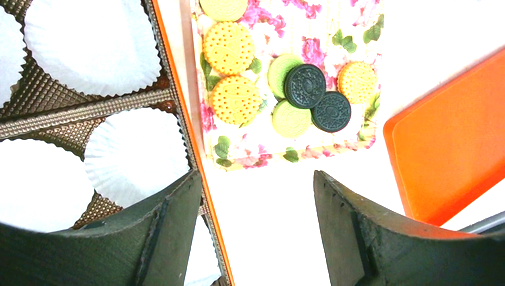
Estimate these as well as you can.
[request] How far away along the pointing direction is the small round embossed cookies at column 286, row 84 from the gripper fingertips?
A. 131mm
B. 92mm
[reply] A
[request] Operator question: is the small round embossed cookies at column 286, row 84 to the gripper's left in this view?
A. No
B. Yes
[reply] A
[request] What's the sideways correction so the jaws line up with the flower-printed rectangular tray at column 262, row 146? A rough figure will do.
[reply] right: 6mm
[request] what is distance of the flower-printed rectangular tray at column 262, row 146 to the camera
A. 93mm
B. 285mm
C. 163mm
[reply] B
